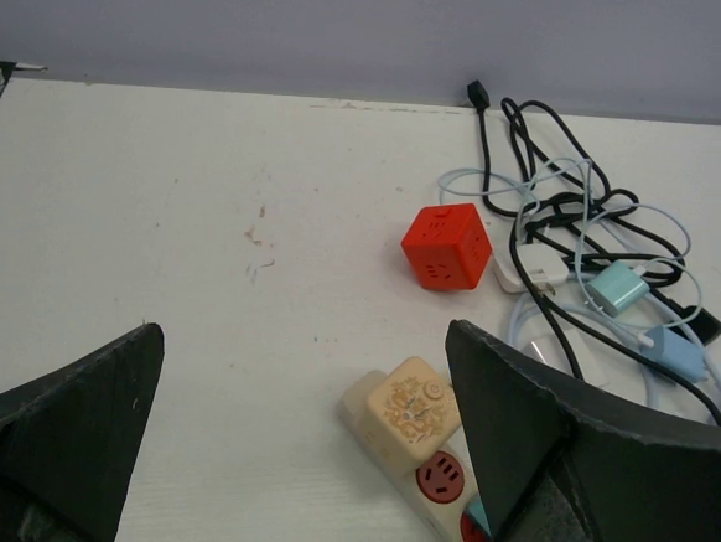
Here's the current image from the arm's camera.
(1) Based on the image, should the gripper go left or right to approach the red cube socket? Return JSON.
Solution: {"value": "right"}
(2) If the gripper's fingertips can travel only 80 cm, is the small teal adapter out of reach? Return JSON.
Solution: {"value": false}
